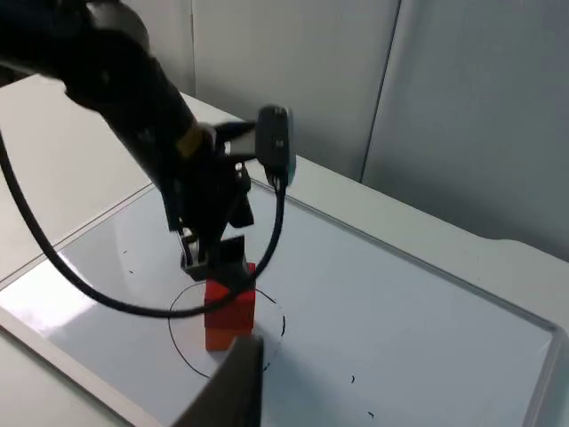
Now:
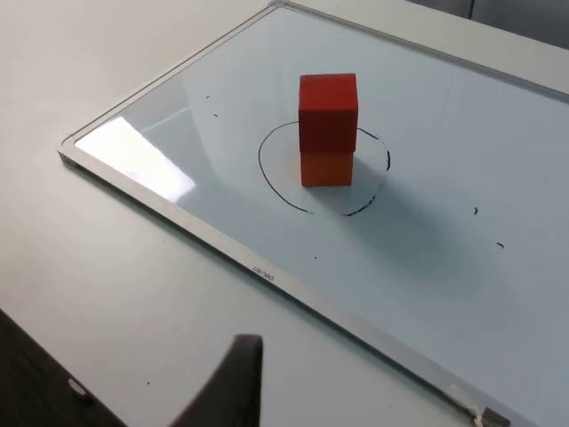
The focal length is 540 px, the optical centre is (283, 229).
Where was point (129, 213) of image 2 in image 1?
[41, 374]
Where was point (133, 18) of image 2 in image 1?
[60, 160]
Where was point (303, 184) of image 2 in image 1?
[207, 348]
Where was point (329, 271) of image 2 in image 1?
out of view
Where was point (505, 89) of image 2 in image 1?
[384, 258]
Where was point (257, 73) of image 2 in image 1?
hidden
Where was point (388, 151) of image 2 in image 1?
[283, 316]
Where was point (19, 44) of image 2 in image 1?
out of view
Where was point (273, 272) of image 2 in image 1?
out of view
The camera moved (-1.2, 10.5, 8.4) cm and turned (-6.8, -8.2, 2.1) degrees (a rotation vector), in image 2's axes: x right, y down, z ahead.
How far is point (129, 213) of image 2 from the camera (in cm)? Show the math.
Same point in image 1: (41, 374)
Lens distortion: small
Without the rotation = (41, 374) rotated by (6.8, 8.2, -2.1) degrees = (137, 308)
Disparity in y = 308 − 213 = 95 px
Pixels from centre = 308 − 229 = 79 px
Depth = (focal length × move down − pixels from centre × move ahead) ÷ disparity = (540 × 10.5 − 79 × 8.4) ÷ 95 = (5670 − 663.6) ÷ 95 = 5006.4 ÷ 95 = 52.7 cm
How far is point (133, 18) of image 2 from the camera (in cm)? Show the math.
Same point in image 1: (60, 160)
Lens distortion: small
Without the rotation = (60, 160) rotated by (6.8, 8.2, -2.1) degrees = (139, 105)
Disparity in y = 105 − 18 = 87 px
Pixels from centre = 105 − 229 = -124 px
Depth = (focal length × move down − pixels from centre × move ahead) ÷ disparity = (540 × 10.5 − (-124) × 8.4) ÷ 87 = (5670 − (-1041.6)) ÷ 87 = 6711.6 ÷ 87 = 77.1 cm
